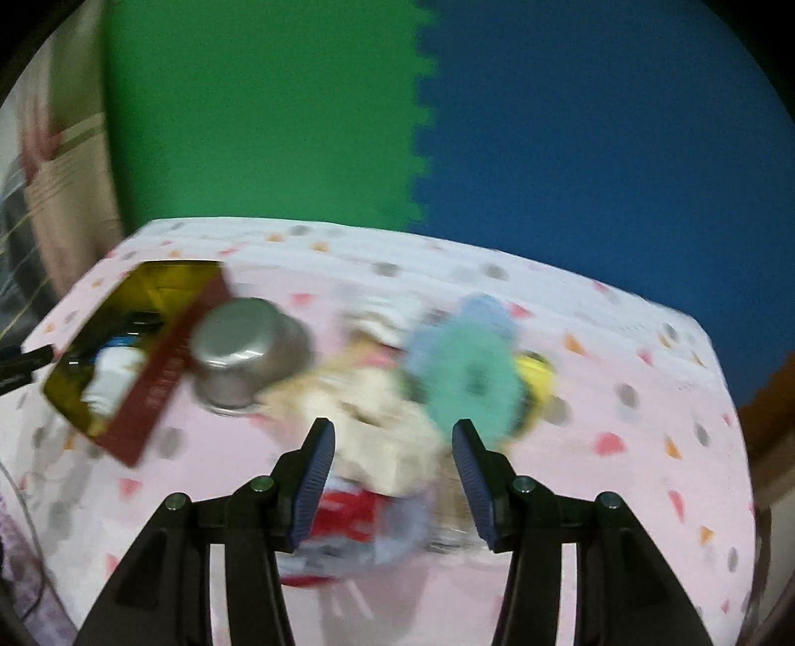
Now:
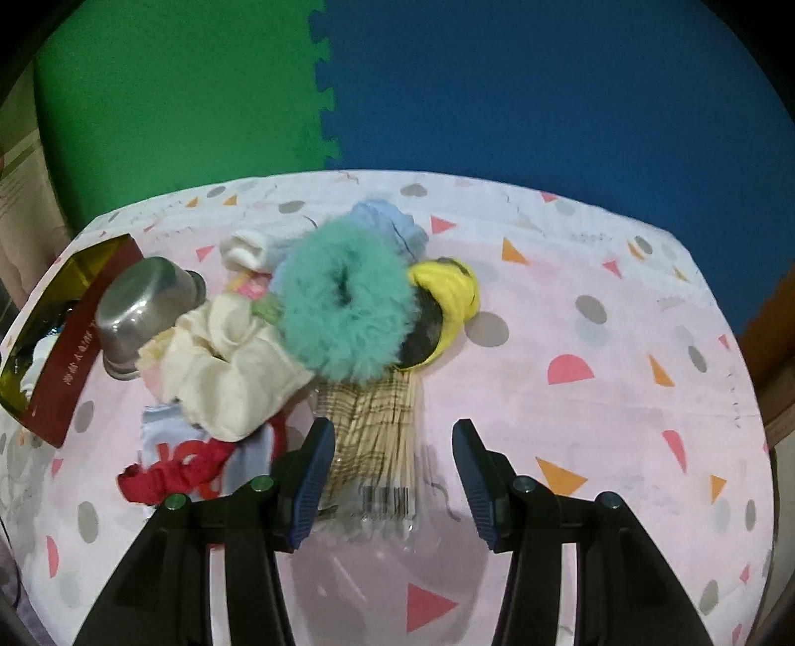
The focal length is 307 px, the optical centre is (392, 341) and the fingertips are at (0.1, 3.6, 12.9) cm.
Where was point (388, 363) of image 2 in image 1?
[496, 438]
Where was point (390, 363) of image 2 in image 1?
[497, 438]
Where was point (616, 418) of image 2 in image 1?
[637, 482]
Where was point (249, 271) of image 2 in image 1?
[377, 342]
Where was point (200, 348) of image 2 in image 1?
[345, 411]
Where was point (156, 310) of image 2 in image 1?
[273, 357]
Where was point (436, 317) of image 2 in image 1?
[525, 402]
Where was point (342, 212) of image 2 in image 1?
[445, 294]
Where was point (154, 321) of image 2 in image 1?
[268, 367]
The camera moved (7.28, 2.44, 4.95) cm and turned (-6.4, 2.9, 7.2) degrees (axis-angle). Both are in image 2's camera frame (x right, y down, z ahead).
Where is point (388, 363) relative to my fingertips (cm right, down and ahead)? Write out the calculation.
Same point in image 1: (496, 438)
Lens distortion: too large to triangulate
Estimated depth ≈ 15.4 cm
Right of the camera = (x − centre x) × depth ÷ focal length = (388 − 392) × 15.4 ÷ 307 = -0.2 cm
Down from the camera = (y − centre y) × depth ÷ focal length = (363 − 341) × 15.4 ÷ 307 = 1.1 cm
Offset = (right, down, depth) − fingertips = (-0.2, 1.1, 15.4) − (0.1, 3.6, 12.9) = (-0.3, -2.5, 2.5) cm
Between the fingers? no
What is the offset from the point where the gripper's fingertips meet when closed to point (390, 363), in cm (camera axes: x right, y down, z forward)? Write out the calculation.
Same point in image 1: (497, 438)
Lens distortion: too large to triangulate
Estimated depth ≈ 15.4 cm
Right of the camera = (x − centre x) × depth ÷ focal length = (390 − 392) × 15.4 ÷ 307 = -0.1 cm
Down from the camera = (y − centre y) × depth ÷ focal length = (363 − 341) × 15.4 ÷ 307 = 1.1 cm
Offset = (right, down, depth) − fingertips = (-0.1, 1.1, 15.4) − (0.1, 3.6, 12.9) = (-0.2, -2.5, 2.5) cm
Between the fingers? no
